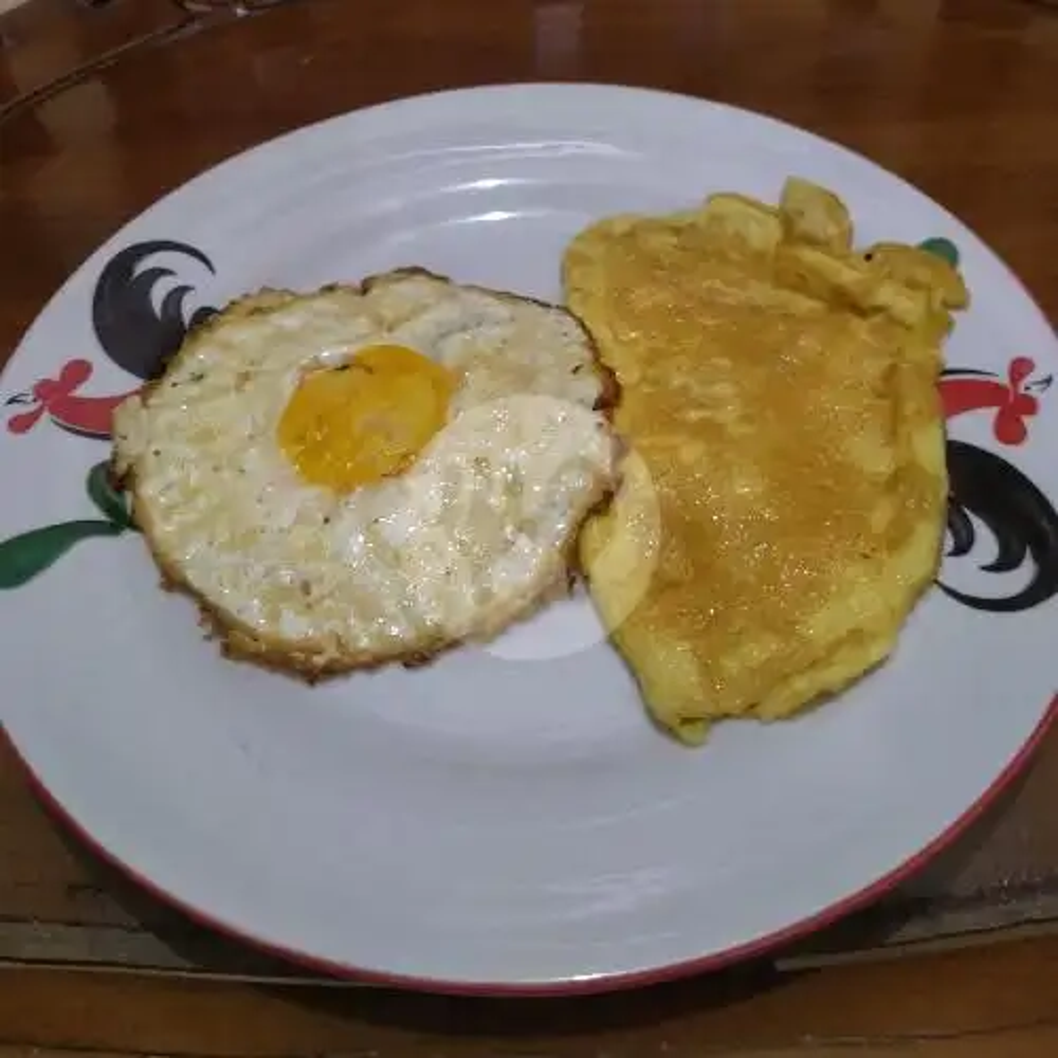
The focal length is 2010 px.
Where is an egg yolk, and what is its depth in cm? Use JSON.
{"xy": [365, 417], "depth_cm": 43.2}
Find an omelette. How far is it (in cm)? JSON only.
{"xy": [762, 449], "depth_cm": 43.1}
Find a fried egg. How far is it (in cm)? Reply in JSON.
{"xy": [369, 468], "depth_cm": 42.7}
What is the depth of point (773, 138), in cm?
49.2
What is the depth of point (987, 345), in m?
0.452
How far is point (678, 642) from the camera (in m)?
0.410
